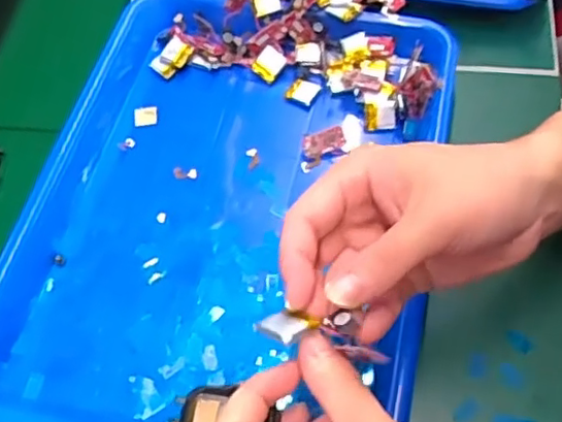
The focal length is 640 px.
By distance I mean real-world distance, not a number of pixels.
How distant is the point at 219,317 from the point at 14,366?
4.72 inches

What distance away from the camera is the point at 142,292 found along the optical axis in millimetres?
396

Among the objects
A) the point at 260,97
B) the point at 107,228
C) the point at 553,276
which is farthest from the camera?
the point at 260,97

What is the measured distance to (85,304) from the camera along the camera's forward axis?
39.6cm

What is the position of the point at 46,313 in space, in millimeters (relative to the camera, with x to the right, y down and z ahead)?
(-142, 62, 395)

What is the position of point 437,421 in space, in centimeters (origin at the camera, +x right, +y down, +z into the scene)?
(8.7, 11.6, 34.8)

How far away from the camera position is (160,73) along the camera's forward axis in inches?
19.15

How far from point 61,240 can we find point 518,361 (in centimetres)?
29.2

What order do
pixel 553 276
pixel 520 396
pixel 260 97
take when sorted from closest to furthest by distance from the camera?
pixel 520 396 → pixel 553 276 → pixel 260 97

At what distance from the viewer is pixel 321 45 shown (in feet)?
1.55

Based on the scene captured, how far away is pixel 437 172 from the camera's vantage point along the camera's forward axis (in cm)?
28.3

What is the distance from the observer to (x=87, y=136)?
0.47m

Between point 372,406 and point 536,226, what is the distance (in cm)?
11.9

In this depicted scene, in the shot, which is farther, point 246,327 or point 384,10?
point 384,10

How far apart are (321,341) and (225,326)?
0.12 m

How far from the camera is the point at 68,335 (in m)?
0.39

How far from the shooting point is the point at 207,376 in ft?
1.20

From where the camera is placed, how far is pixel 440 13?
0.48 m

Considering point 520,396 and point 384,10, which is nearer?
point 520,396

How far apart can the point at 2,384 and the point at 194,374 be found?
0.11 metres

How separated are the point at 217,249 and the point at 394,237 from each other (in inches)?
6.45

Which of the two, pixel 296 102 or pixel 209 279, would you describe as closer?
pixel 209 279

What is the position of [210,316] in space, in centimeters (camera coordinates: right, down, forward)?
(-4.1, 6.2, 38.1)
